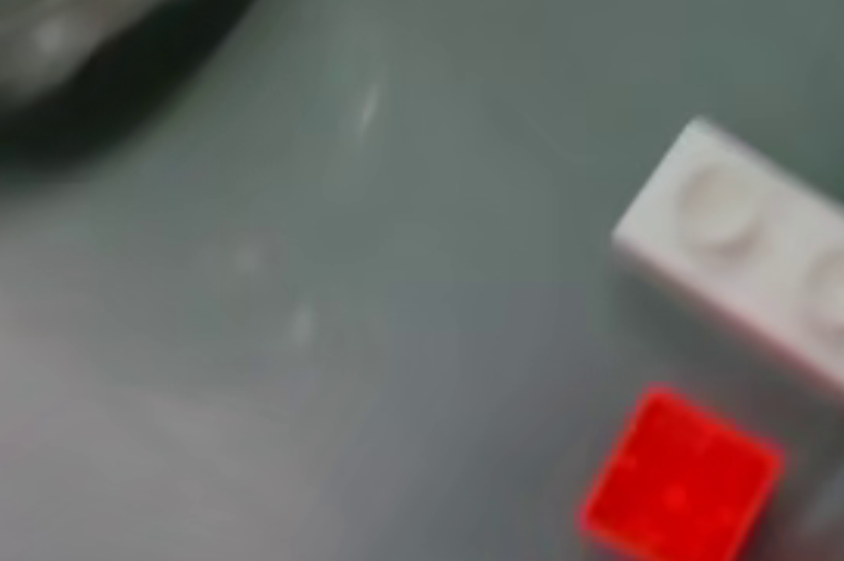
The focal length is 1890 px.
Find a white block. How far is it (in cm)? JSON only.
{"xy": [724, 227], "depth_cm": 20.4}
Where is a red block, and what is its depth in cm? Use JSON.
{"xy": [681, 491], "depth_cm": 19.6}
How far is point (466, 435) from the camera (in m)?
0.21
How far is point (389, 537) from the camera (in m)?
0.20
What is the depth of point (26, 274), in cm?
21.1
